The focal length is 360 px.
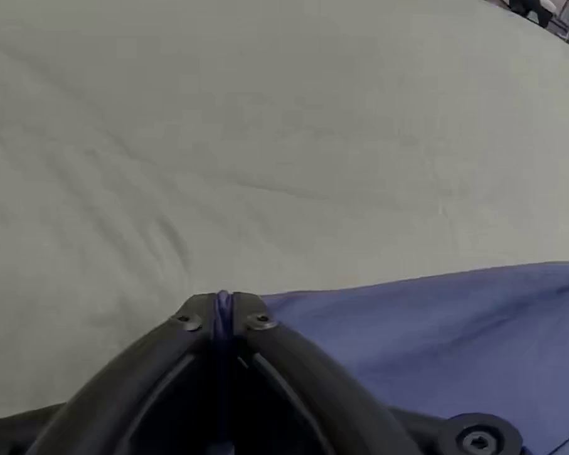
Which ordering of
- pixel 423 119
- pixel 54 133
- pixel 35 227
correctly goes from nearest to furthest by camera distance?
pixel 35 227 → pixel 54 133 → pixel 423 119

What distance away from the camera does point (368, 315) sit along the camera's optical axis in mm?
184

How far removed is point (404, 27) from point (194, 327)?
1.674 feet

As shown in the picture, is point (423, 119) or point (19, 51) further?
point (423, 119)

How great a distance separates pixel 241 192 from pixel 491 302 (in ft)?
0.588

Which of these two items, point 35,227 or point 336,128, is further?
point 336,128

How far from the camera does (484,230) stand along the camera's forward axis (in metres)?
0.269

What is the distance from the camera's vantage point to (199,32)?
0.984 feet

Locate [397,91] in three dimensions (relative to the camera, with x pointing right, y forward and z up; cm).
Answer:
(12.0, 33.8, 13.2)

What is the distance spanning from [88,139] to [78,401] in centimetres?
18.9

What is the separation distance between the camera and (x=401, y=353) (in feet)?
0.605

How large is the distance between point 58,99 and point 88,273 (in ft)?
0.456

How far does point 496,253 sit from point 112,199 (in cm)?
28.1

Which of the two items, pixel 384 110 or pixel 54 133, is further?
pixel 384 110

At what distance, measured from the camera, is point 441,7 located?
1.865 ft

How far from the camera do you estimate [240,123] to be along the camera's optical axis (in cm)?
25.0

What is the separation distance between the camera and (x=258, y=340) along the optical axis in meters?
0.089

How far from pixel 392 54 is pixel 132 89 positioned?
0.999 ft

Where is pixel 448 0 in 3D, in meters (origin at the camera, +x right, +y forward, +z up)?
(0.382, 0.624, 0.458)

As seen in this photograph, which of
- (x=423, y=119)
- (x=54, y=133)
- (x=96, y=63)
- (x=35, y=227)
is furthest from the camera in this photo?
(x=423, y=119)

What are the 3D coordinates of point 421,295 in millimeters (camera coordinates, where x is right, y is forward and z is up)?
(79, 199, -41)

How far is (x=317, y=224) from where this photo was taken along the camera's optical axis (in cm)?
22.6

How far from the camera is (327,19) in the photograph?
15.34 inches
